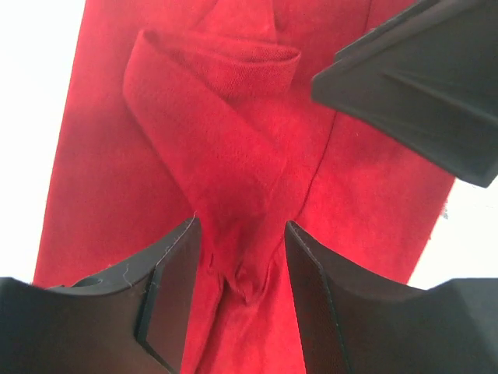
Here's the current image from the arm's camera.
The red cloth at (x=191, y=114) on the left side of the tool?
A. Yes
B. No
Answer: A
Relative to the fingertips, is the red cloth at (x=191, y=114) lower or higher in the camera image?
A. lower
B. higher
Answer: B
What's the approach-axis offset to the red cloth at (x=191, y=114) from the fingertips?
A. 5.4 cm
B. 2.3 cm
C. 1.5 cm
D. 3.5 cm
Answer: A
